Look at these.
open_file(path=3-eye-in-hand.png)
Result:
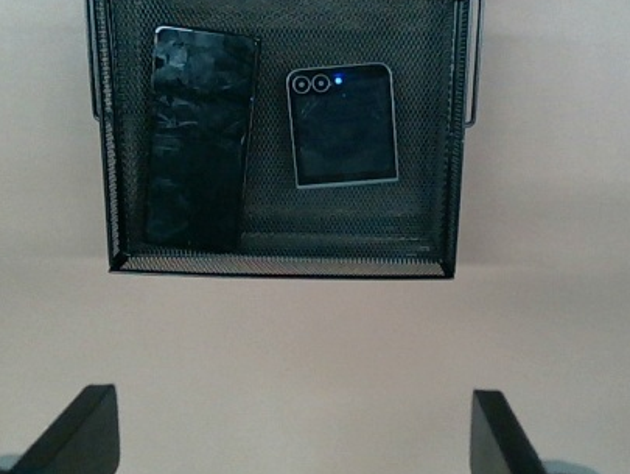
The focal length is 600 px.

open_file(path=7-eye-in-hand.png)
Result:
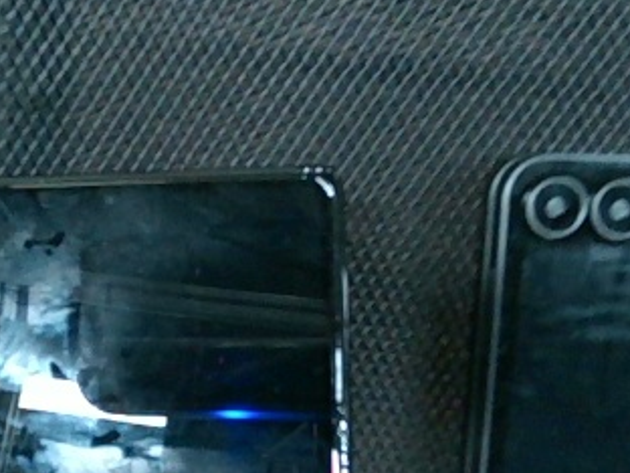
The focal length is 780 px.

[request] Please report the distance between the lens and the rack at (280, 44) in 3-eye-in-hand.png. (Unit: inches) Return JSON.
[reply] {"estimate_in": 16.0}
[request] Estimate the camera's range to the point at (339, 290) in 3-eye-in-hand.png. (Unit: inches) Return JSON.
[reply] {"estimate_in": 23.5}
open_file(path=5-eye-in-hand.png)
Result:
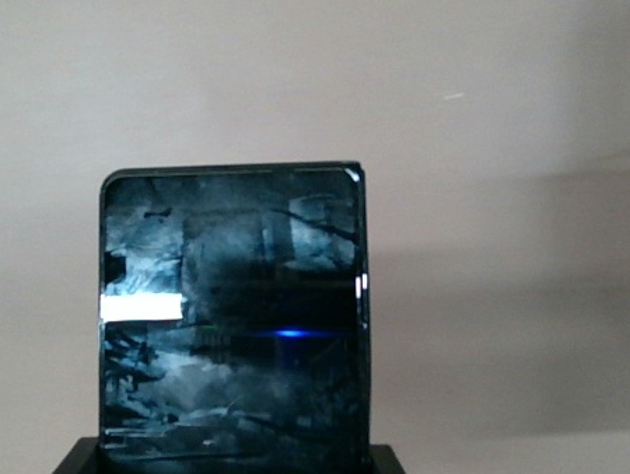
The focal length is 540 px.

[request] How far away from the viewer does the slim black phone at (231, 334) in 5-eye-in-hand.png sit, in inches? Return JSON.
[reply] {"estimate_in": 5.6}
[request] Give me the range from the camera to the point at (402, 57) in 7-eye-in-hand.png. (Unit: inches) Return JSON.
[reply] {"estimate_in": 11.6}
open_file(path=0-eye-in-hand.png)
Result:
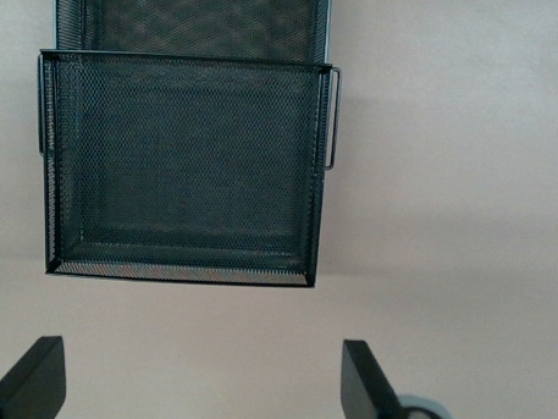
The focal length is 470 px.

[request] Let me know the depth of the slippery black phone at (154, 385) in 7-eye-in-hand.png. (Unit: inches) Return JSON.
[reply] {"estimate_in": 5.6}
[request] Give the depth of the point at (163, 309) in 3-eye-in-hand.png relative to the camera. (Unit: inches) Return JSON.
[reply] {"estimate_in": 23.9}
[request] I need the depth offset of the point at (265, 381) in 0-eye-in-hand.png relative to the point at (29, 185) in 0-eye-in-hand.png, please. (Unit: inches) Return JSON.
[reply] {"estimate_in": 3.2}
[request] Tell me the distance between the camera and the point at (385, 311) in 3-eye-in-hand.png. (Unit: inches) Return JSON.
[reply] {"estimate_in": 23.7}
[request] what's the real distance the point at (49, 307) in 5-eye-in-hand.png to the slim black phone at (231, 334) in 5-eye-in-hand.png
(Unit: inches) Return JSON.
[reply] {"estimate_in": 13.4}
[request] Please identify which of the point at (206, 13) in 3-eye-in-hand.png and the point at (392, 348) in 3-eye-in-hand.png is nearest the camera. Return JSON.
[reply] {"estimate": "point at (206, 13) in 3-eye-in-hand.png"}
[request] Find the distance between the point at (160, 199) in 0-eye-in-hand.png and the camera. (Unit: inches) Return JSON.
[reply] {"estimate_in": 21.7}
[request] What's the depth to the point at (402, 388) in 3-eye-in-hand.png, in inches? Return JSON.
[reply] {"estimate_in": 24.6}
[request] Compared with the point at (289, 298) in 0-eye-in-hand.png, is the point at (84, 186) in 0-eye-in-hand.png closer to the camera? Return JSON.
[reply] {"estimate": true}
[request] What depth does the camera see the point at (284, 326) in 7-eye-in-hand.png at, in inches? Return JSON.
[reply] {"estimate_in": 5.6}
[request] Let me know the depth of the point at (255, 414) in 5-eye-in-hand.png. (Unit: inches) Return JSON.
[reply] {"estimate_in": 5.4}
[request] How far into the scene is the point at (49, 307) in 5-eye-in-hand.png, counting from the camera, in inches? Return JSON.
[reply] {"estimate_in": 16.6}
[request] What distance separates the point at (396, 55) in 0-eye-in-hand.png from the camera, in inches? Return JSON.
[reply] {"estimate_in": 21.5}
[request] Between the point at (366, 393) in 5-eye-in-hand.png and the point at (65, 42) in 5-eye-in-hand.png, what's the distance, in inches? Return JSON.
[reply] {"estimate_in": 15.2}
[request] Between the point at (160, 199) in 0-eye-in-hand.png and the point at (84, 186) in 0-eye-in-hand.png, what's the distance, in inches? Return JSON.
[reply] {"estimate_in": 3.4}
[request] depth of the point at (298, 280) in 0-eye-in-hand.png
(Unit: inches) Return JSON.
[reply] {"estimate_in": 17.4}
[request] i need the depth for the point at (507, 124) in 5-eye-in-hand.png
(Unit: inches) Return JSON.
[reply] {"estimate_in": 17.2}
